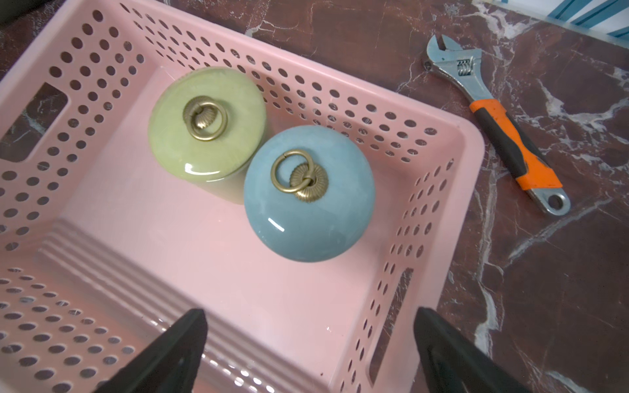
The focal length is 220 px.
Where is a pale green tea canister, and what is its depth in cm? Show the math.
Position in the image: (208, 116)
Endpoints: (189, 181), (229, 68)
Span in pixels = √((229 - 189)² + (181 - 68)²) = 120 px
Physical span ≈ 7.7 cm
Distance = focal length × physical span / span in pixels = 220 × 7.7 / 120 = 14.1 cm
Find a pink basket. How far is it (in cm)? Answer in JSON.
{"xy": [132, 249], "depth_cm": 21.9}
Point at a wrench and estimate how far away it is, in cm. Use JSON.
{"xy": [455, 63], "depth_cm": 23.2}
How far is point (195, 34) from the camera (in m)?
0.184
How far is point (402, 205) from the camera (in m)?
0.207
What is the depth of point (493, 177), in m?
0.216
